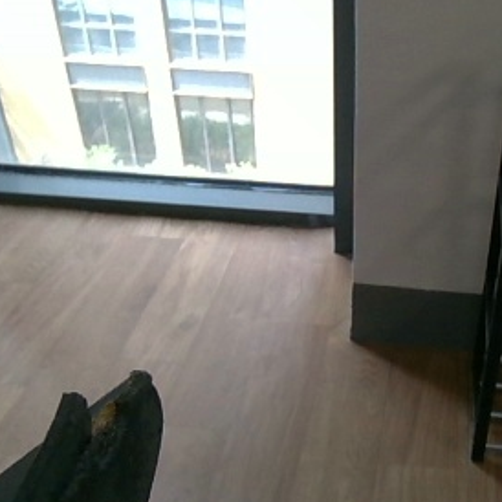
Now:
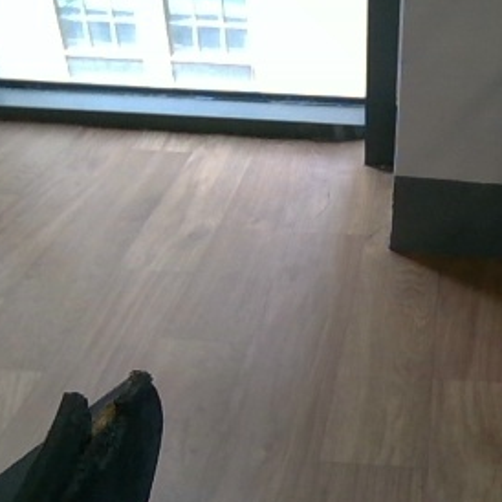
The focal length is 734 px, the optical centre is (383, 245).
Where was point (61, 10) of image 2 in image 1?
[61, 16]
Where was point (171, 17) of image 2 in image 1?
[170, 25]
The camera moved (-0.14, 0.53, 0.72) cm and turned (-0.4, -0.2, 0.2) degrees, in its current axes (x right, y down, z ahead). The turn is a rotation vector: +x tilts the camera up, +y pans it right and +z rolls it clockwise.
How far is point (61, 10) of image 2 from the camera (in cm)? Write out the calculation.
Match in image 1: (61, 16)
Lens distortion: small
With the camera's turn undone = (61, 16) rotated by (0.4, 0.2, -0.2) degrees = (63, 12)
Disparity in x = 63 - 61 = 2 px, too small to triangulate
Estimated depth ≈ 136.5 cm
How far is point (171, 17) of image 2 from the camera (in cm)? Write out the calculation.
Match in image 1: (170, 25)
Lens distortion: small
With the camera's turn undone = (170, 25) rotated by (0.4, 0.2, -0.2) degrees = (172, 20)
Disparity in y = 20 - 17 = 3 px, too small to triangulate
Estimated depth ≈ 135.1 cm
